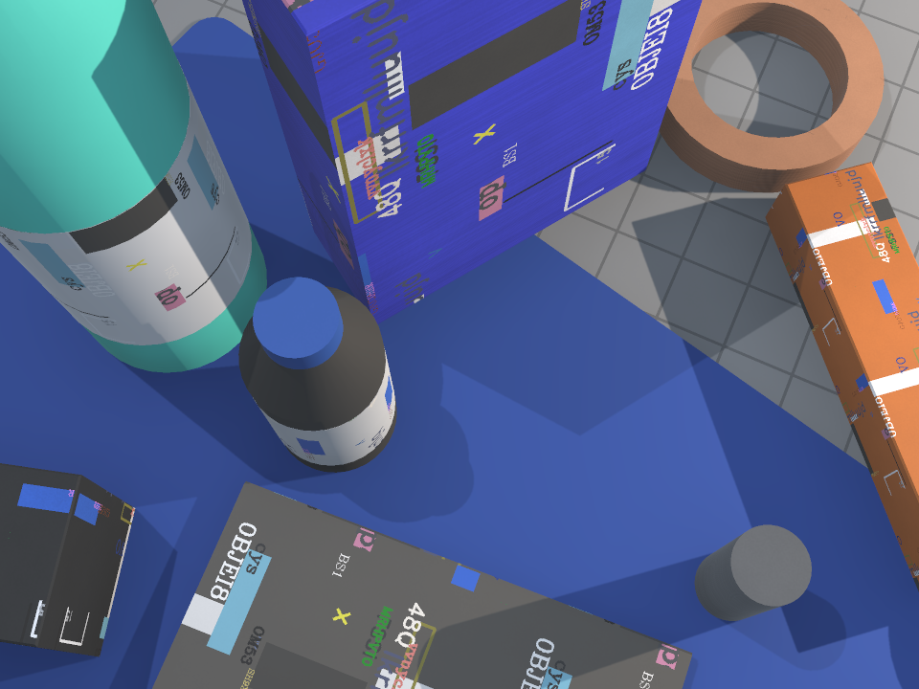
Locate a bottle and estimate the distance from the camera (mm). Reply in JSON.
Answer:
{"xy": [319, 374], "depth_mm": 393}

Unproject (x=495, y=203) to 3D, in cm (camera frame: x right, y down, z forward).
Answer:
(1.5, -6.0, 46.7)

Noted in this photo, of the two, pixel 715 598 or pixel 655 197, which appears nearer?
pixel 715 598

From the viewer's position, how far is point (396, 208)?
41.7 centimetres

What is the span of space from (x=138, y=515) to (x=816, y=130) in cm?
36.1

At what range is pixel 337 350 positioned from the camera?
393 millimetres

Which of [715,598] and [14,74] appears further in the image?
[715,598]

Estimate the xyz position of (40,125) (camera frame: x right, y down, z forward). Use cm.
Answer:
(-11.6, -6.1, 30.4)

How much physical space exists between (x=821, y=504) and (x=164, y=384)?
0.303m

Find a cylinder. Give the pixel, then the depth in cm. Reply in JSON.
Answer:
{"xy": [753, 573], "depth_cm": 41.0}

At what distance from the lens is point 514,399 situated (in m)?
0.503

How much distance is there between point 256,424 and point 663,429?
186mm

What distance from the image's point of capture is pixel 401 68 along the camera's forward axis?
33.4 cm

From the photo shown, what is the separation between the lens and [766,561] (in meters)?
0.411

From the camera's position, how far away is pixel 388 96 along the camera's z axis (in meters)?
0.343

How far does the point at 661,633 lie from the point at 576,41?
9.83 inches

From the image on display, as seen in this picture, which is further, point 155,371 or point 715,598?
point 155,371

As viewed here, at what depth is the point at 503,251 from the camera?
52.4 centimetres

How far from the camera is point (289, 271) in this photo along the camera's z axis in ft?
1.717
